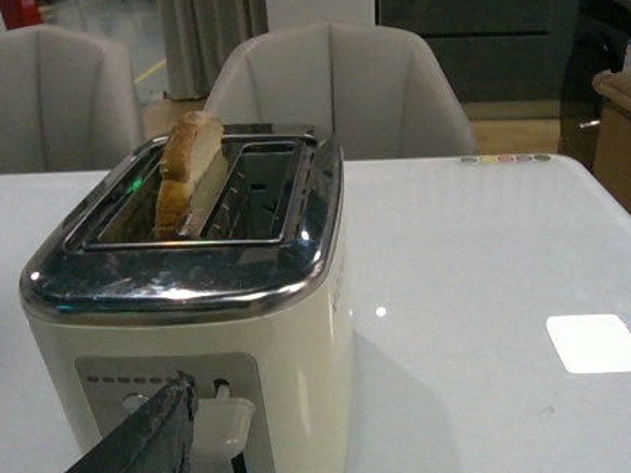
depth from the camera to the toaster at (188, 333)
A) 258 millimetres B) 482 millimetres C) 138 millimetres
A)
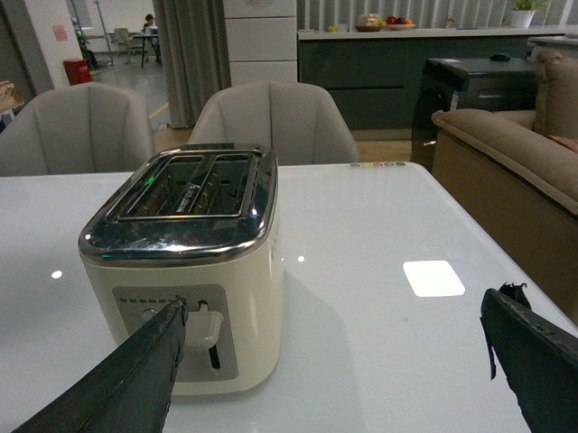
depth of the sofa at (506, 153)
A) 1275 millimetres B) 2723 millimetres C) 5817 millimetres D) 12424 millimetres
A)
